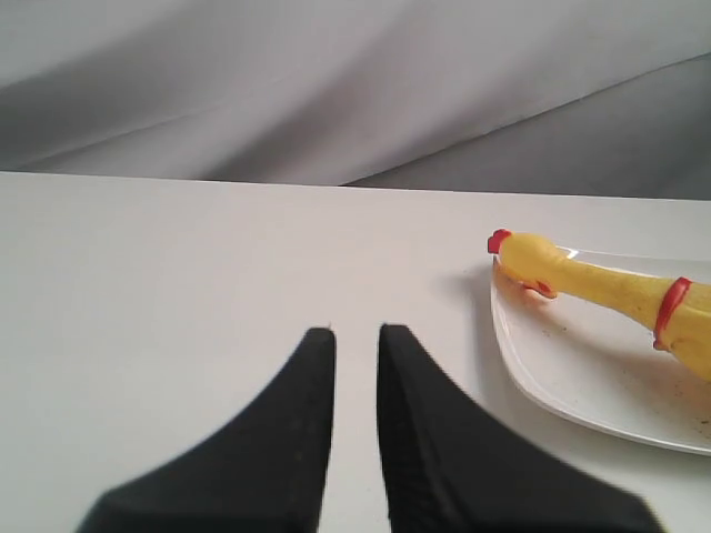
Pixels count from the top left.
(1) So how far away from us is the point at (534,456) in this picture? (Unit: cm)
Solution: ~6.8 cm
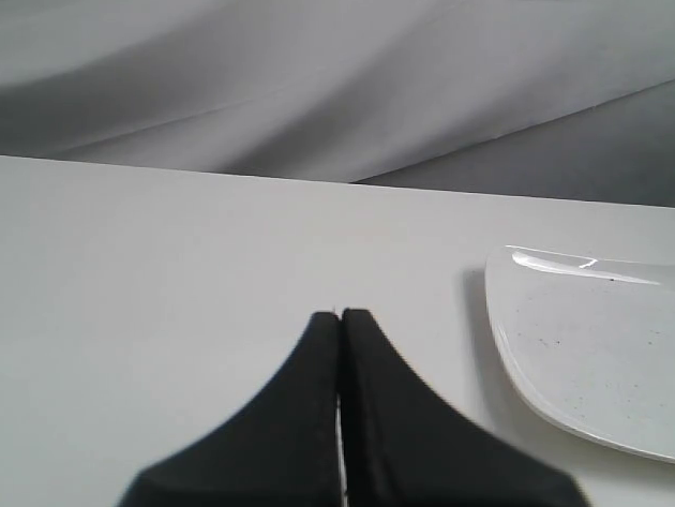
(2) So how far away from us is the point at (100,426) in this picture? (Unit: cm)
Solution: ~32.7 cm
